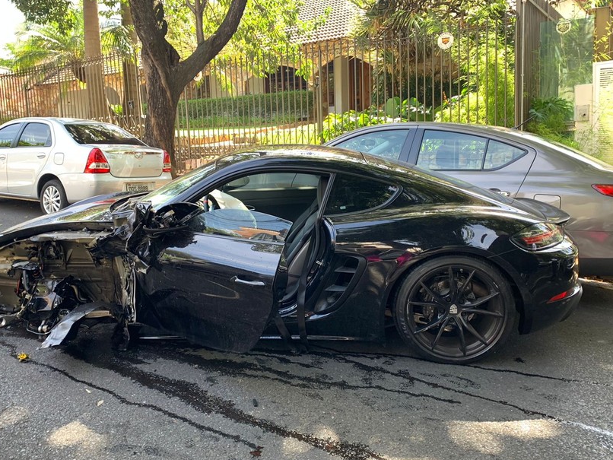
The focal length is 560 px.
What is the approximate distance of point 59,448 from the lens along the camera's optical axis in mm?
2724

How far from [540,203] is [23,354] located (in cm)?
385

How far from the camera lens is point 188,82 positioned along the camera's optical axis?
11.0 meters

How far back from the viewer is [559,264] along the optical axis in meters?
3.54

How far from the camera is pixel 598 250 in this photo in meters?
4.63

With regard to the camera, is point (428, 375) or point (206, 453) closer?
point (206, 453)

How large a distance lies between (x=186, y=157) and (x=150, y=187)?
4.98 metres

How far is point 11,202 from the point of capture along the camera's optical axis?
10464 millimetres

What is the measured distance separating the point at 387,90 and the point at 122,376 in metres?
10.3

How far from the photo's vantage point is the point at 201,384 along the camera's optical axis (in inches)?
133

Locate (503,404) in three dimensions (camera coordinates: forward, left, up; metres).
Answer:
(3.19, -1.09, -0.97)

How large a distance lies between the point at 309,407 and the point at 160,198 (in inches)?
68.1

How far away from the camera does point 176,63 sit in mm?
10807

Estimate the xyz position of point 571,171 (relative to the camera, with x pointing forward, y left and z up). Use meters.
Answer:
(4.80, -2.22, 0.49)

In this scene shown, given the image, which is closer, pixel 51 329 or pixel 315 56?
pixel 51 329

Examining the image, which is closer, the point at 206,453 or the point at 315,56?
the point at 206,453

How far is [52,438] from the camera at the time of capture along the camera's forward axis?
111 inches

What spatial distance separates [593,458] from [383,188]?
1.88 m

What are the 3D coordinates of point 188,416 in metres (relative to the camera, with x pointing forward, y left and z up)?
(3.02, 0.63, -1.00)

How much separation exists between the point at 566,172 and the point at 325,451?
3327mm

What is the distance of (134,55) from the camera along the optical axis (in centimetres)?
1413

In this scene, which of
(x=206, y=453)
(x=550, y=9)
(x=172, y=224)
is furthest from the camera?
(x=550, y=9)

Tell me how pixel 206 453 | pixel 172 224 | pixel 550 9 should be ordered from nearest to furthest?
pixel 206 453, pixel 172 224, pixel 550 9
